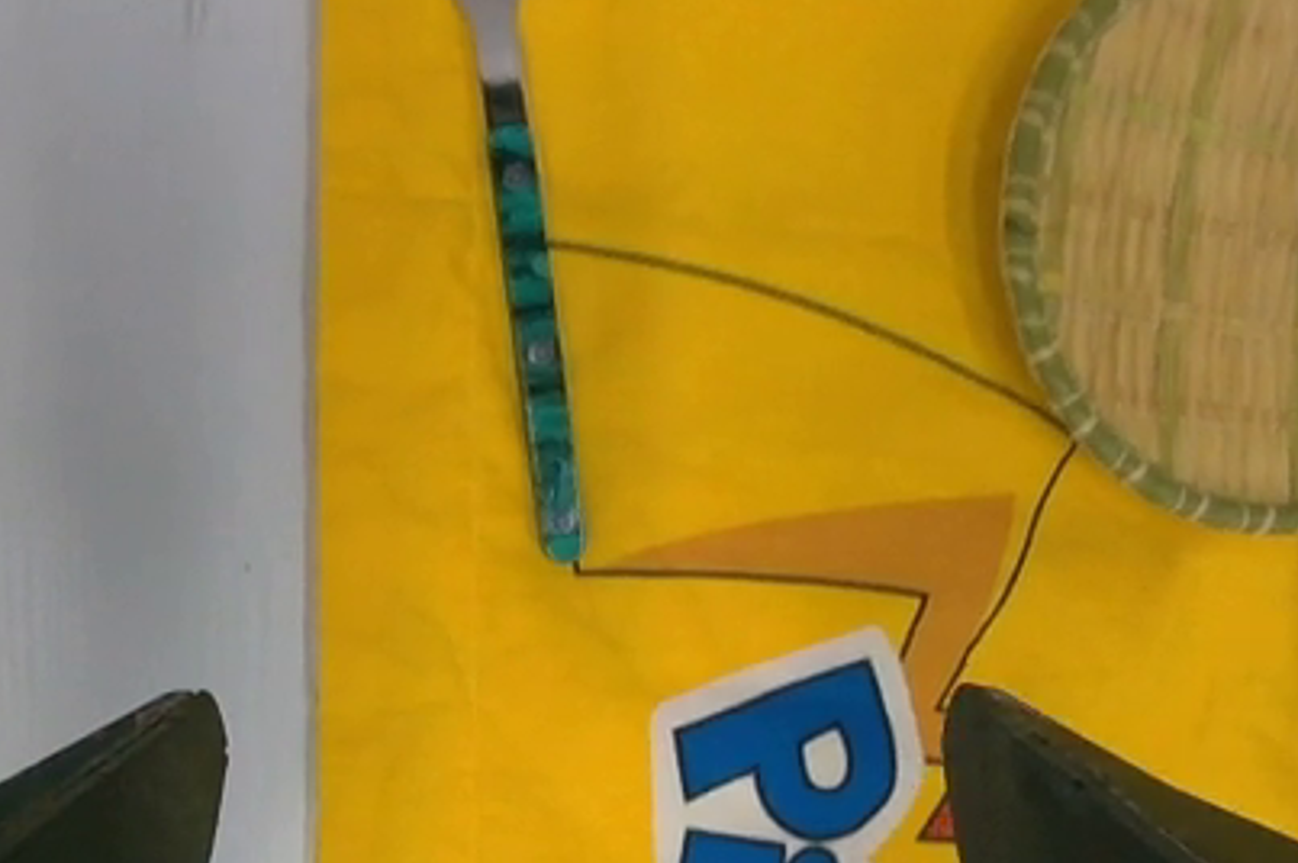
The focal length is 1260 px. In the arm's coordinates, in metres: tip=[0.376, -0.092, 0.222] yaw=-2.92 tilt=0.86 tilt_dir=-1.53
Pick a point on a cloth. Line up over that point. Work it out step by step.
Cloth: at (793, 4)
Where the gripper would land: (441, 613)
Error right in the picture: about 0.098 m
Error up in the picture: about 0.168 m
Picture right, in the arm's axes = (cos(yaw), sin(yaw)) = (cos(-2.92), sin(-2.92)) = (-0.976, -0.220)
Picture up, in the arm's axes = (-sin(yaw), cos(yaw)) = (0.220, -0.976)
Move = error right * picture right + error up * picture up = 0.098 * (-0.976, -0.220) + 0.168 * (0.220, -0.976) = (-0.059, -0.186) m
Target = tip + move = (0.376, -0.092) + (-0.059, -0.186) = (0.317, -0.278) m
Length of the move = sqrt((-0.059)^2 + (-0.186)^2) = 0.195 m
Lined up already (within 0.02 m)? 0.195 >= 0.02, so no
